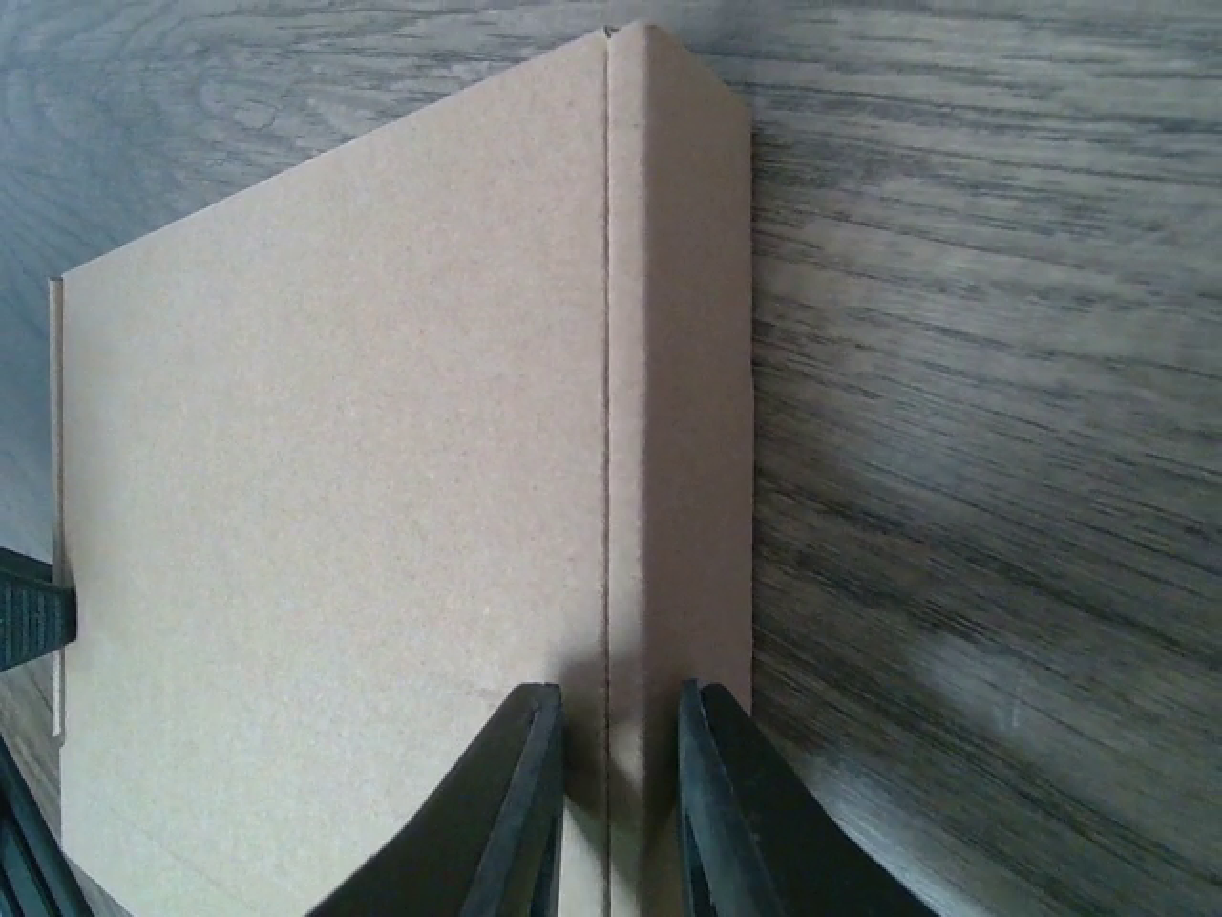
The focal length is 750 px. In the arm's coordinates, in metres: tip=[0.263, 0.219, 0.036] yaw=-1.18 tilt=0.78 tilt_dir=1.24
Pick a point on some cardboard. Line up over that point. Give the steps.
Cardboard: at (405, 411)
Going straight down, the gripper lands at: (619, 727)
Offset right in the image: about -0.033 m
Offset up in the image: about 0.042 m
Image right, in the arm's axes = (cos(yaw), sin(yaw)) = (cos(-1.18), sin(-1.18)) = (0.381, -0.925)
Image up, in the arm's axes = (-sin(yaw), cos(yaw)) = (0.925, 0.381)
Move = offset right * image right + offset up * image up = -0.033 * (0.381, -0.925) + 0.042 * (0.925, 0.381) = (0.026, 0.047) m
Target = tip + move = (0.263, 0.219) + (0.026, 0.047) = (0.289, 0.266) m
Distance to move = sqrt(0.026^2 + 0.047^2) = 0.054 m
Lined up before moving (within 0.02 m)? 0.054 >= 0.02, so no
